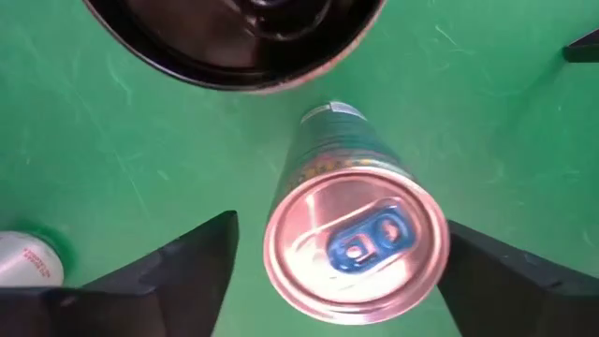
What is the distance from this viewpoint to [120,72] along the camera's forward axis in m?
0.20

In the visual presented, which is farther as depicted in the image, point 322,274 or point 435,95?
point 435,95

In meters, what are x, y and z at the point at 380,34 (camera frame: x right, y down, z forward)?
(0.051, -0.089, 0.195)

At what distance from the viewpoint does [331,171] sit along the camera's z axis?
8.1 centimetres

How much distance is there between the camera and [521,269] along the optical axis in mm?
66

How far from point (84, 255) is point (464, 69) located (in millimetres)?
325

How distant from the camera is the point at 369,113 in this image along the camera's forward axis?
21.1 centimetres

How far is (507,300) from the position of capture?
0.07 m

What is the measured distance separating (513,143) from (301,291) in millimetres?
210

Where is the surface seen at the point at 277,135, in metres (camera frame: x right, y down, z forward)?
(-0.018, -0.026, 0.216)

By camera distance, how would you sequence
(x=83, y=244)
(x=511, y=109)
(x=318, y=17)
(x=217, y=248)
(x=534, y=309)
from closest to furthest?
(x=534, y=309) < (x=217, y=248) < (x=318, y=17) < (x=511, y=109) < (x=83, y=244)

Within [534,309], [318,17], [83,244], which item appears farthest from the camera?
[83,244]

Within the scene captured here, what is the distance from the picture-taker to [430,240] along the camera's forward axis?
3.45 inches

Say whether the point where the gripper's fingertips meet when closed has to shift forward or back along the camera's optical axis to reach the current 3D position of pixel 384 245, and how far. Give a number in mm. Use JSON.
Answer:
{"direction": "back", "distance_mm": 22}

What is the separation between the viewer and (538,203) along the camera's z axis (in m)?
0.23

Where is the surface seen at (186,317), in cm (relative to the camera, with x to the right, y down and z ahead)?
(-2.6, 3.3, 6.8)

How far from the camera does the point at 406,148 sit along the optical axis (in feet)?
0.72

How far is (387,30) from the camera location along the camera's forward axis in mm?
194

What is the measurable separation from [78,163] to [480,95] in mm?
294

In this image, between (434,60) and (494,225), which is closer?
(434,60)

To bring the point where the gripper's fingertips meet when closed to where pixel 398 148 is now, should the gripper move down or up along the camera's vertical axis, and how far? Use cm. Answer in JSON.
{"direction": "up", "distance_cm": 3.6}

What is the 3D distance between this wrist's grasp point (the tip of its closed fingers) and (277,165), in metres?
0.12

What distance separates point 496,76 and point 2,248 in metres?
0.37

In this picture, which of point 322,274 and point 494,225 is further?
point 494,225

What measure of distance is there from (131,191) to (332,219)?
0.20 m

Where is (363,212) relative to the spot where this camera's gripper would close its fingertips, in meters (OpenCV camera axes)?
(0.007, -0.008, -0.026)

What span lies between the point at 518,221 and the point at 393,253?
8.27 inches
